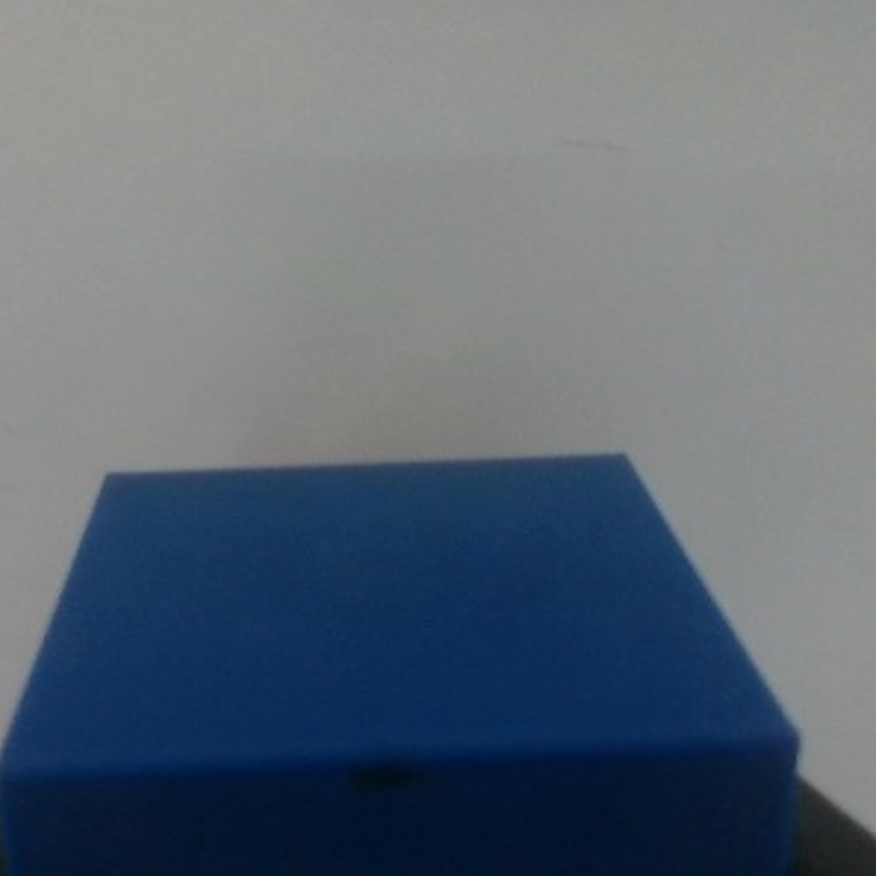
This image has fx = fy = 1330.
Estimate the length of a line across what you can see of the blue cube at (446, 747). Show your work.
Real size ≈ 7.1 cm
Edge pixels: (4, 747), (794, 747)
Apparent size = 794 - 4 = 790 px
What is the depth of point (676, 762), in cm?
12.7
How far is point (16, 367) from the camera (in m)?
0.28
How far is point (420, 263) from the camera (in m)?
0.28
